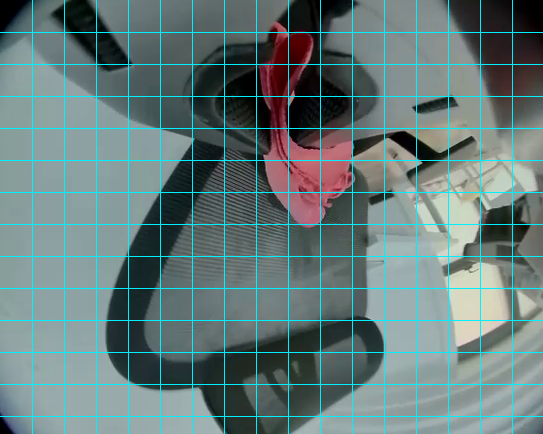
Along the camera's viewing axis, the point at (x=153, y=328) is 10.8 centimeters out.
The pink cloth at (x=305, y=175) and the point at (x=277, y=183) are 2.2 centimeters apart.
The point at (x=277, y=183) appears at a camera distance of 11.3 centimeters.
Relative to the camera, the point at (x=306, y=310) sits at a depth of 21.7 centimeters.
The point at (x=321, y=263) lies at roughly 27.1 centimeters from the camera.
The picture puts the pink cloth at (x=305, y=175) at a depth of 11.1 centimeters.
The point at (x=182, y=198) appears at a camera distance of 16.1 centimeters.
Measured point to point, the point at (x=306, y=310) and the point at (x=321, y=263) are 9.6 centimeters apart.
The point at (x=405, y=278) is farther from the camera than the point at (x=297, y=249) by 61.6 centimeters.
